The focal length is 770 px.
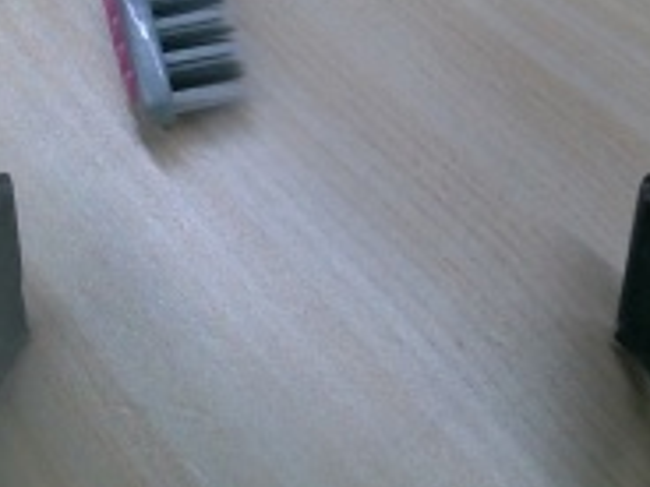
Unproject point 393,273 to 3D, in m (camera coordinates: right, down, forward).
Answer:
(0.009, 0.004, 0.110)

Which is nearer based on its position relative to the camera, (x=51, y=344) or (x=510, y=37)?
(x=51, y=344)

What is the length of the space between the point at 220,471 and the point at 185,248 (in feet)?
0.100

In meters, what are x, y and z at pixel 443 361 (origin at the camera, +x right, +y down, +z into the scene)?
(0.015, 0.016, 0.106)

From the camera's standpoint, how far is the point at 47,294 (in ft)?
0.341

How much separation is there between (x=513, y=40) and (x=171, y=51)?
5.7 cm

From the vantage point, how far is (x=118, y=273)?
106 mm

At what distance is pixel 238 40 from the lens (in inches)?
4.85

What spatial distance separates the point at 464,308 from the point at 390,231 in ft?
0.049

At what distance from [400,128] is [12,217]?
61 millimetres

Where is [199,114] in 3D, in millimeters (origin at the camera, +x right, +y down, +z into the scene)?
(-20, -20, 117)

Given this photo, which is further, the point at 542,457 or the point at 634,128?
the point at 634,128

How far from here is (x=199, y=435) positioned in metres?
0.099

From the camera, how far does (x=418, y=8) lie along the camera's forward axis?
0.424 ft

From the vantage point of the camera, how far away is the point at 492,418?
0.342 ft

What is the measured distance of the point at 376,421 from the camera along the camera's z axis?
0.102 meters

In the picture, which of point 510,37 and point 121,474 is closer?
point 121,474

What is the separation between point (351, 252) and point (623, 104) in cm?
5.2

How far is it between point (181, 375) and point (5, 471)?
0.025m

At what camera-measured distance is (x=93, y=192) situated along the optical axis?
110mm

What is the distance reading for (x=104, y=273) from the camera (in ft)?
0.347
